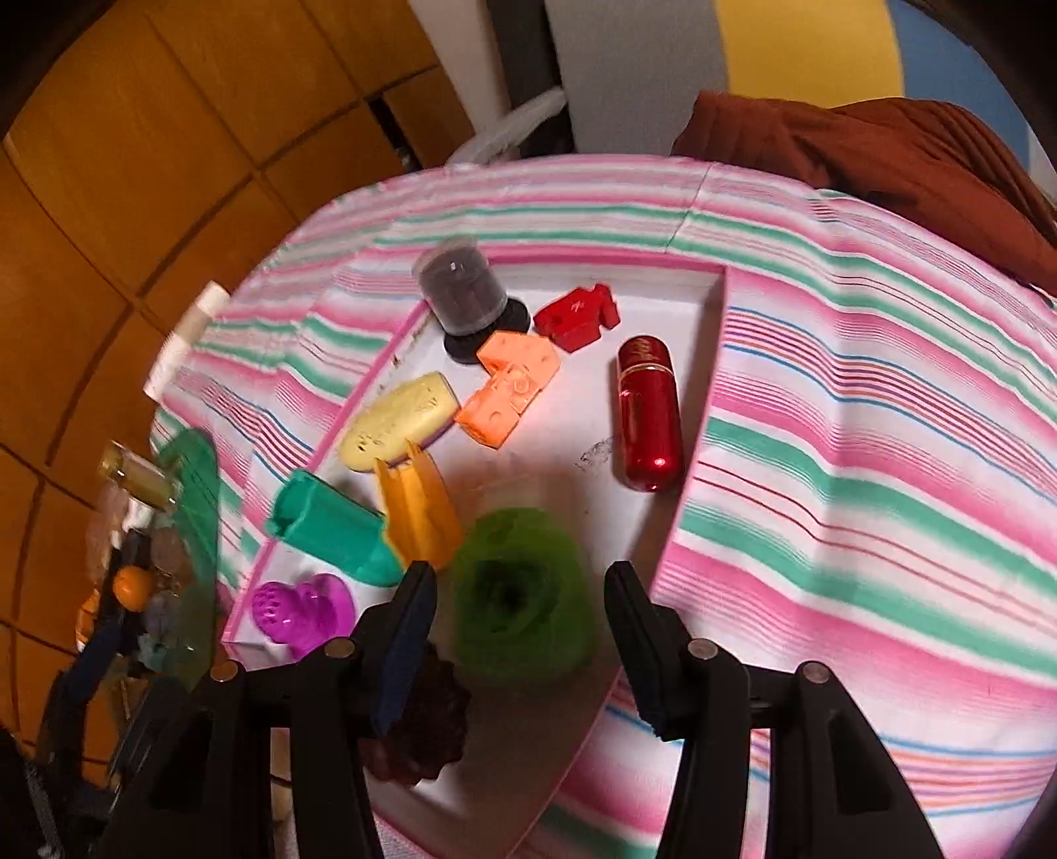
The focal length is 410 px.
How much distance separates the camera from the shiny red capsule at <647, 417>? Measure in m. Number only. 0.157
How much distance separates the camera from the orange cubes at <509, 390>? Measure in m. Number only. 0.197
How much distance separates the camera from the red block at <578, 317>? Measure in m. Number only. 0.213
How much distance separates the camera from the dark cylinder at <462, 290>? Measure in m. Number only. 0.208
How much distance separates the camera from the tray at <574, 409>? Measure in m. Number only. 0.202
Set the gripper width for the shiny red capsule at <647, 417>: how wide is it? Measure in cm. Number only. 2.4
